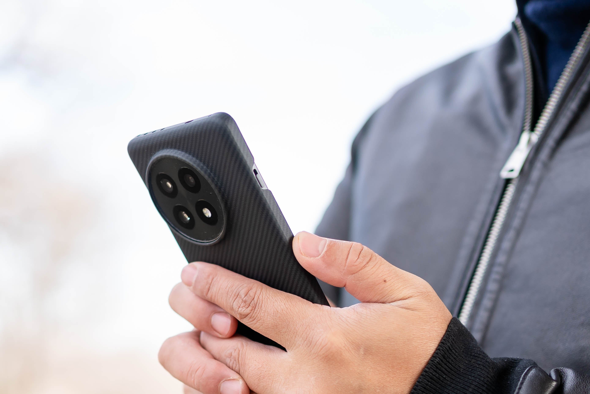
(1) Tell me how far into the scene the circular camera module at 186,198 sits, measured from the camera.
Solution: 27.8 cm
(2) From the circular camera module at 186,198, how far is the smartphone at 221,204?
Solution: 2.6 cm
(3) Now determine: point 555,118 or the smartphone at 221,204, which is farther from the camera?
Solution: point 555,118
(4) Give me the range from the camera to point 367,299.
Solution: 26.1 cm
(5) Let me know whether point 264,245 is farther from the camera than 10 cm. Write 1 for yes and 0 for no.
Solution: 1
